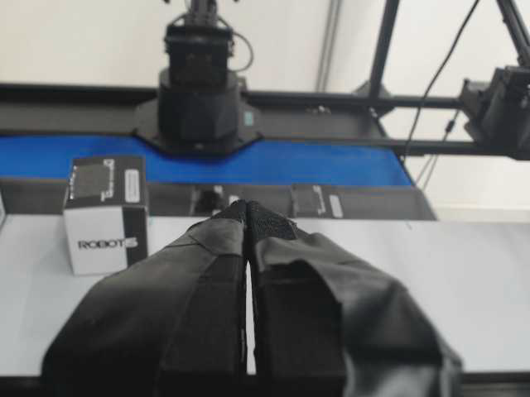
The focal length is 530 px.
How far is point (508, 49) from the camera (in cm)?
176.5
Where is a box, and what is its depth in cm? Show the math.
Position in the image: (105, 200)
Endpoints: (64, 216), (147, 213)
Size in pixels = √((147 - 64)² + (216 - 213)²) = 83 px
True size ≈ 5.1 cm
Depth = focal length × true size / size in pixels = 530 × 5.1 / 83 = 32.6 cm
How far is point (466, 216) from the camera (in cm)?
213.3
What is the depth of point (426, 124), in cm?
189.2
